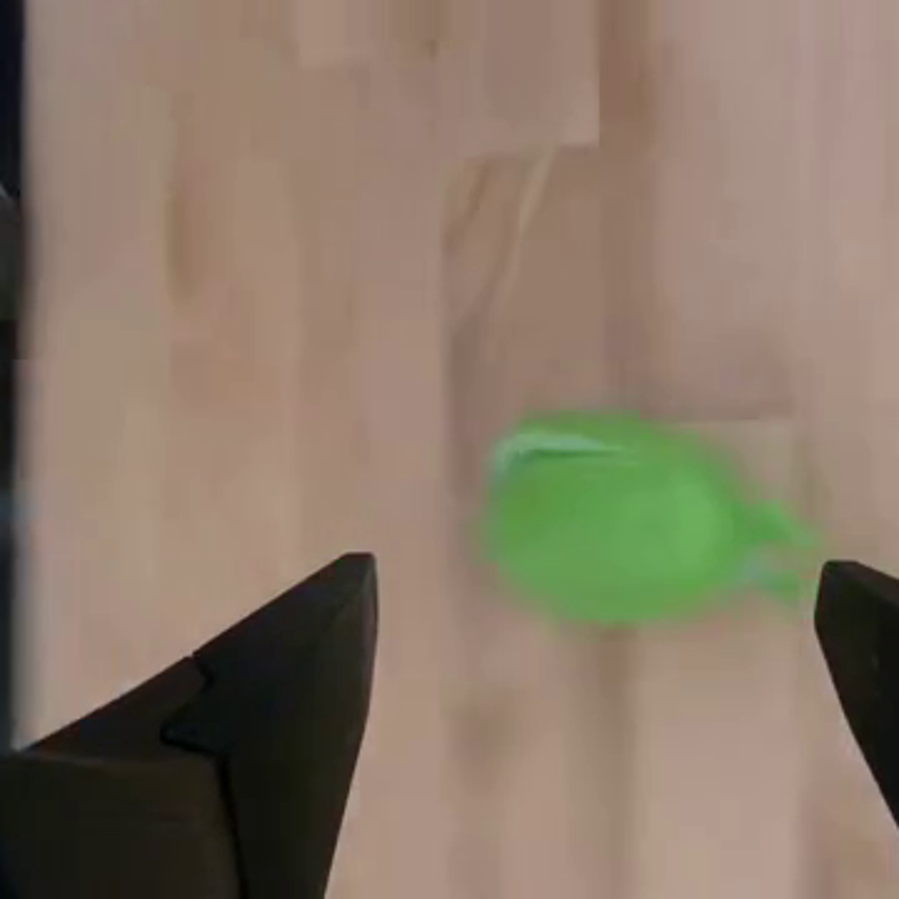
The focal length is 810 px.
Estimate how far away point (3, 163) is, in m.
0.272
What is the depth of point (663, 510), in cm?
17.5
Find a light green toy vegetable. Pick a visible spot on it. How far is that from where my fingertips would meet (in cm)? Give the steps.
Where the fingertips would meet: at (590, 595), depth ≈ 10.9 cm
Light green toy vegetable: at (633, 535), depth ≈ 17.7 cm
Ahead = object depth − fingertip depth = 17.7 − 10.9 = 6.8 cm
Right of the fingertips ≈ 1.6 cm
Down from the fingertips ≈ -0.1 cm
Distance = √(ahead² + right² + down²) = √(6.8² + 1.6² + (-0.1)²) = 7.0 cm
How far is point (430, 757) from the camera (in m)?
0.232
